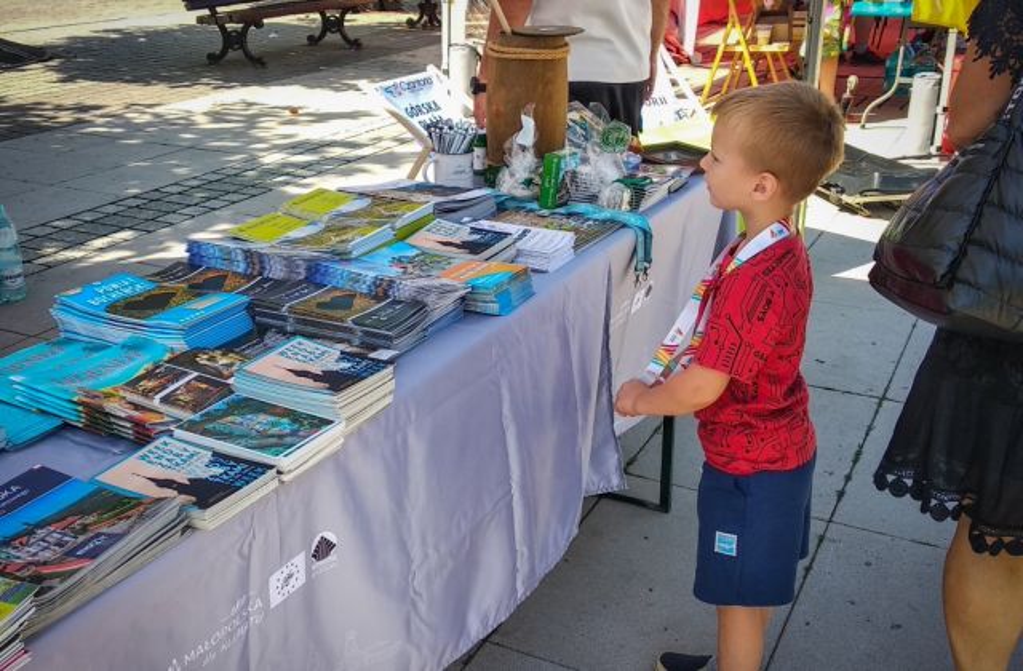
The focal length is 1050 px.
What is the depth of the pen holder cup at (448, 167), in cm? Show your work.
Edges: (423, 171), (474, 171)
Real span ≈ 15.6 cm
Span in the image = 474 − 423 = 51 px
Depth = focal length × real span / span in the image = 1050 × 15.6 / 51 = 321.2 cm
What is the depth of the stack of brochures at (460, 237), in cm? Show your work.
Edges: (409, 237), (507, 255)
Real span ≈ 24.6 cm
Span in the image = √((507 − 409)² + (255 − 237)²) = 100 px
Depth = focal length × real span / span in the image = 1050 × 24.6 / 100 = 258.3 cm
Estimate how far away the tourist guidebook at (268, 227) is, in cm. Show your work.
Edges: (229, 234), (307, 221)
Real span ≈ 19.3 cm
Span in the image = √((307 − 229)² + (234 − 221)²) = 79 px
Depth = focal length × real span / span in the image = 1050 × 19.3 / 79 = 256.5 cm
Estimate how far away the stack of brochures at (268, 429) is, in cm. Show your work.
Edges: (173, 434), (342, 425)
Real span ≈ 27.8 cm
Span in the image = √((342 − 173)² + (434 − 425)²) = 169 px
Depth = focal length × real span / span in the image = 1050 × 27.8 / 169 = 172.7 cm
